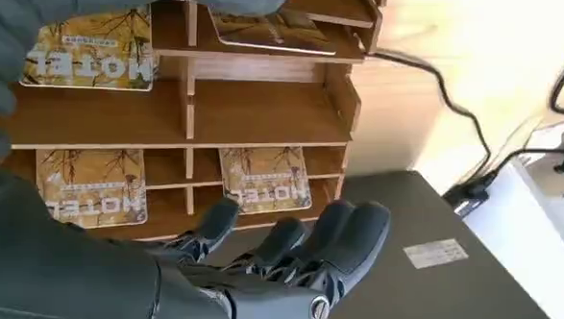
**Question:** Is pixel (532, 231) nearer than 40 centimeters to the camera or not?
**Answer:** nope

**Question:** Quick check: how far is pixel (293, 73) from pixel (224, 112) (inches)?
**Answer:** 2 inches

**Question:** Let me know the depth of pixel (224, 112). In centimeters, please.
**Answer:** Estimated at 25 centimeters.

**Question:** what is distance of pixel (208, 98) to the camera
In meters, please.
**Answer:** That's 0.26 meters.

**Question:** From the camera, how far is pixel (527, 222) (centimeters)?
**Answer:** Close to 57 centimeters.

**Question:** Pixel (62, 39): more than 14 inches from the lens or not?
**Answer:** nope

